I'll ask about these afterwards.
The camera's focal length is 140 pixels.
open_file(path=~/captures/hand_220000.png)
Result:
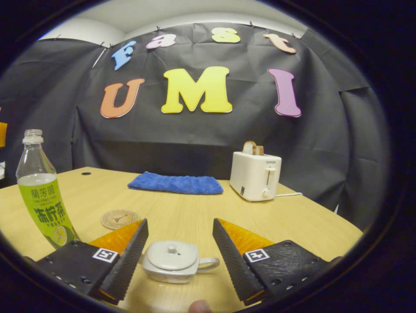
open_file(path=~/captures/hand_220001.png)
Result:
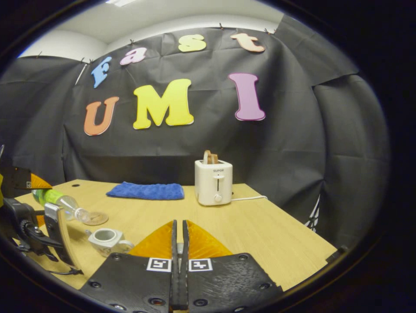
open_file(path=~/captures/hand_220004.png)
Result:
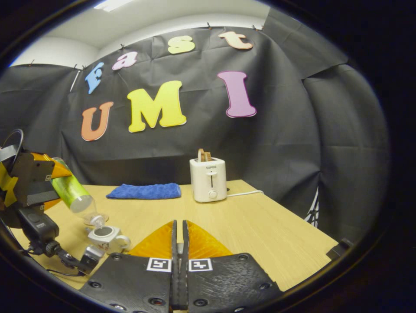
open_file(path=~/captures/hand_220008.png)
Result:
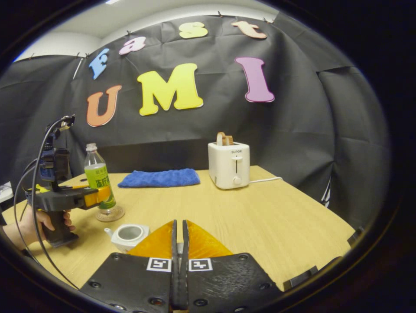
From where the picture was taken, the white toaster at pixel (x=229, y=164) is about 448 millimeters away.
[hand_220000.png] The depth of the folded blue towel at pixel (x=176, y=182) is 506 millimeters.
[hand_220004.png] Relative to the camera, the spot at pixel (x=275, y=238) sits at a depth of 224 millimeters.
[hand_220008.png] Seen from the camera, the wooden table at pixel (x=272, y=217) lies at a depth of 273 millimeters.
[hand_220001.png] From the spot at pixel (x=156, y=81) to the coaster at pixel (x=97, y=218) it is 835 millimeters.
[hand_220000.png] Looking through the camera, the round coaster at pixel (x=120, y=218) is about 222 millimeters away.
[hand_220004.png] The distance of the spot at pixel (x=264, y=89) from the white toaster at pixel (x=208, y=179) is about 602 millimeters.
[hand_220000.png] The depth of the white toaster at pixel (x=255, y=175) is 405 millimeters.
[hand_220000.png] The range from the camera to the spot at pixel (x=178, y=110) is 640 millimeters.
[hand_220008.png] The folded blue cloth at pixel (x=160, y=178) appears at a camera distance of 560 millimeters.
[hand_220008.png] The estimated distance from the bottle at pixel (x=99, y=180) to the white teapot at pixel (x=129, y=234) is 168 millimeters.
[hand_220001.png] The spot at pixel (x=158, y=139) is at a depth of 684 millimeters.
